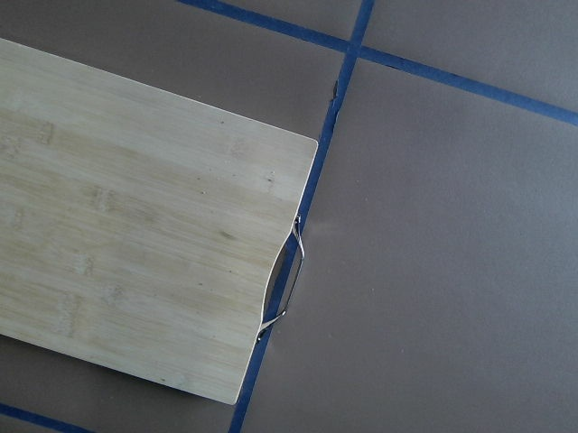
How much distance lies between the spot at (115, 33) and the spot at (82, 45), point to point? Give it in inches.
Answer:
1.2 in
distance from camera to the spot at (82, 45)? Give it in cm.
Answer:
36.1 cm
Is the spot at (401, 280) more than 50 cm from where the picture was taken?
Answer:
no
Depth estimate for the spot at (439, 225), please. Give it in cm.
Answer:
37.2 cm
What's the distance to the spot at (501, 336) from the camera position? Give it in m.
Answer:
0.380 m
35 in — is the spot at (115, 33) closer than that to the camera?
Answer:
yes
